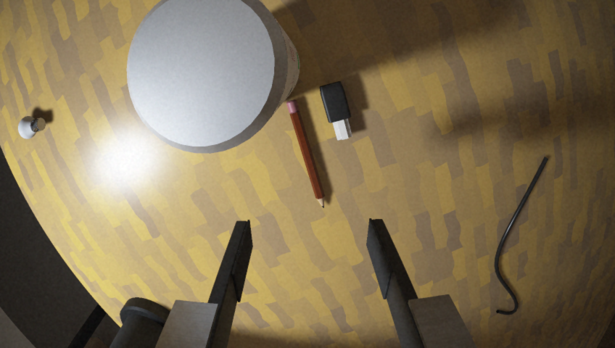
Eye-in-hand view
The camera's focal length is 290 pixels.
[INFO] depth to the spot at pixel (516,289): 11.5 in
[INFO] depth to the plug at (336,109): 8.0 in
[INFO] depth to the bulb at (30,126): 7.9 in
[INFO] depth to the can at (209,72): 3.6 in
